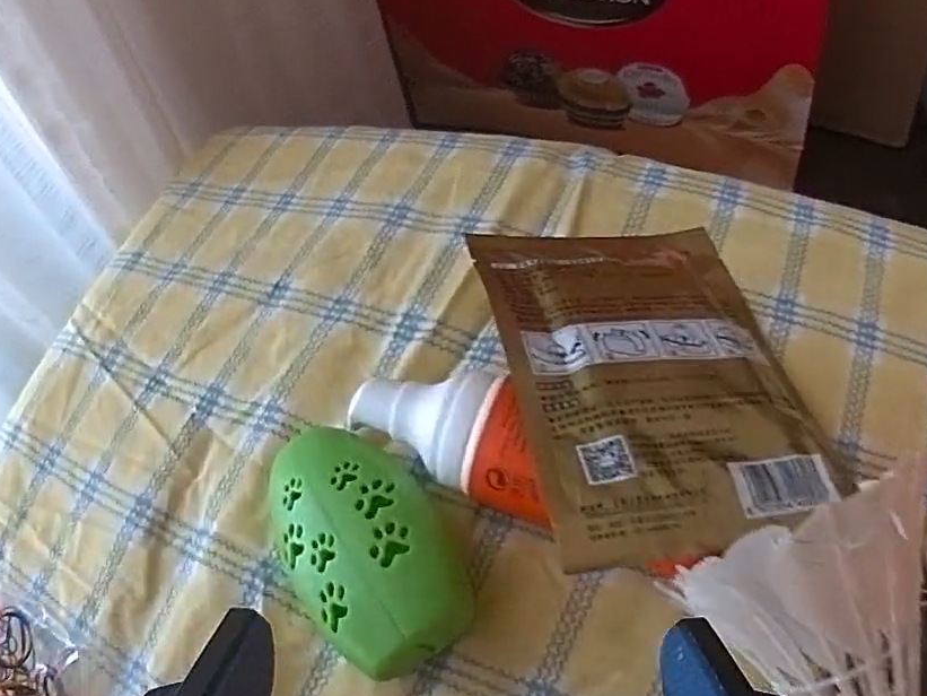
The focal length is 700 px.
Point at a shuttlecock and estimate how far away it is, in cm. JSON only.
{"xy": [833, 593], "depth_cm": 12.0}
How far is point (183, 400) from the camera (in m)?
0.233
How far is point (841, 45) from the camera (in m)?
0.408
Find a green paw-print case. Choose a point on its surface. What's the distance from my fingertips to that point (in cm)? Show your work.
Where the fingertips would meet: pixel (470, 630), depth ≈ 12.9 cm
Green paw-print case: pixel (370, 548), depth ≈ 16.6 cm
Forward = object depth - fingertip depth = 16.6 - 12.9 = 3.7 cm
Right of the fingertips ≈ -2.4 cm
Down from the fingertips ≈ -1.0 cm
Straight-line distance = √(forward² + right² + down²) = √(3.7² + (-2.4)² + (-1.0)²) = 4.5 cm
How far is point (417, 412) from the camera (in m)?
0.180
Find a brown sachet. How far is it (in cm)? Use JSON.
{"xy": [653, 390], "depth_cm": 17.2}
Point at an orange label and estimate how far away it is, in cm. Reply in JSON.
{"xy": [510, 462], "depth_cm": 16.7}
